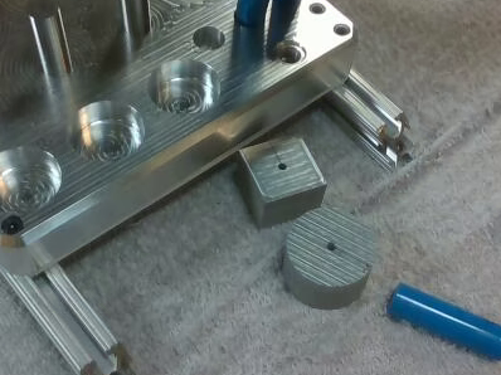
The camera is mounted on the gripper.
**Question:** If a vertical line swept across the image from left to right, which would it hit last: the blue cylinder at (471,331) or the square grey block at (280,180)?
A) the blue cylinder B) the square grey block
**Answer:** A)

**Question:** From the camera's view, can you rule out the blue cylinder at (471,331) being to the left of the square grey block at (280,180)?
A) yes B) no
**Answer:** A)

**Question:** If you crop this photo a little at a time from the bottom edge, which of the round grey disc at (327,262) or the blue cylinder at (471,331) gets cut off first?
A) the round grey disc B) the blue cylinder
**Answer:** B)

